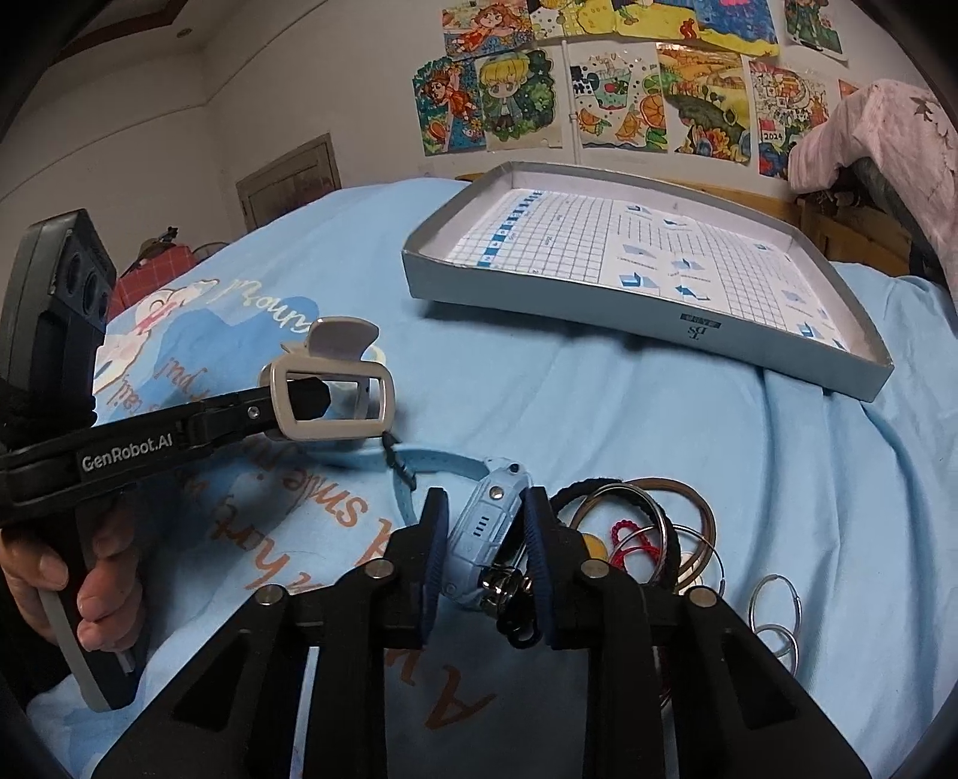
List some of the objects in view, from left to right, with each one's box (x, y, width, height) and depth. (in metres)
gray cardboard box lid: [402, 162, 491, 239]; 0.278 m
colorful drawing: [413, 58, 73, 98]; 0.920 m
brown bracelet: [569, 478, 148, 109]; 0.105 m
silver bangle: [590, 482, 79, 100]; 0.122 m

